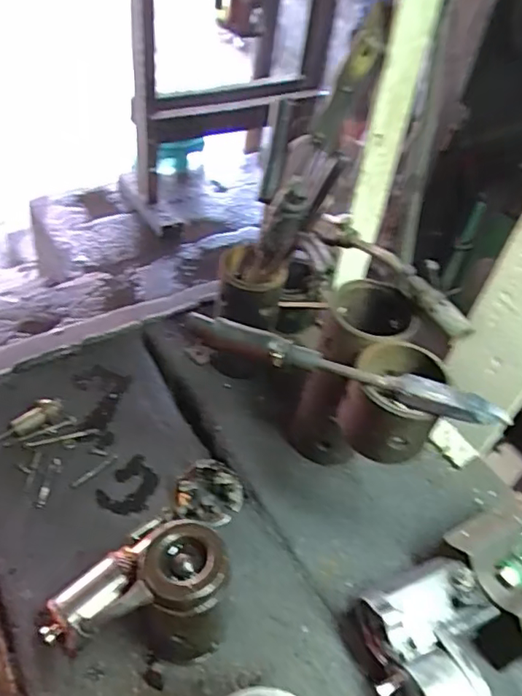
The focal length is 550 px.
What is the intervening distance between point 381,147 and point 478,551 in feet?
1.442

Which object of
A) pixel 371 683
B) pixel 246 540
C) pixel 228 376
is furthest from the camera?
pixel 228 376

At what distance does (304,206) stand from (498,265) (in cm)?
34.5

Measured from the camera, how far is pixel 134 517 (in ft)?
2.071

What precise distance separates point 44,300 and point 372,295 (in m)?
2.191

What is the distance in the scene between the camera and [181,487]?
0.635 metres

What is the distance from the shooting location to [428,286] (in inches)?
21.65

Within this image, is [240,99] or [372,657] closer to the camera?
[372,657]

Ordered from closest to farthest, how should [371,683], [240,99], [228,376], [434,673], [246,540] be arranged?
1. [434,673]
2. [371,683]
3. [246,540]
4. [228,376]
5. [240,99]

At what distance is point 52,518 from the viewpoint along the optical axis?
621 mm

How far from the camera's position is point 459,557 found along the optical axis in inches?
21.49

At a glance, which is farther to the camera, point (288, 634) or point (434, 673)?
point (288, 634)

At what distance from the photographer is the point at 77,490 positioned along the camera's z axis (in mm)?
649

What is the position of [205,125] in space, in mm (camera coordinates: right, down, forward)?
(-240, -968, 2415)

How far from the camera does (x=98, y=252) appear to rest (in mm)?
2737

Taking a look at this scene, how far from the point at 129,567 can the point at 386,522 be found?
0.969 feet

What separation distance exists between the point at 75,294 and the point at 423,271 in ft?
7.357

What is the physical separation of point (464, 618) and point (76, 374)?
54.6cm

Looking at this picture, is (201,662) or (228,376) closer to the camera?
(201,662)

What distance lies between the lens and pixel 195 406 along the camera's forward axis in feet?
2.471

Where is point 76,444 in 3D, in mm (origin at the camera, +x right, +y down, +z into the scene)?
(-230, 120, 688)

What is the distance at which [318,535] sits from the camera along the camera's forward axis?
632 mm

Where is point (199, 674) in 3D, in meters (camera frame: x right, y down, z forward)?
(-0.059, 0.310, 0.527)
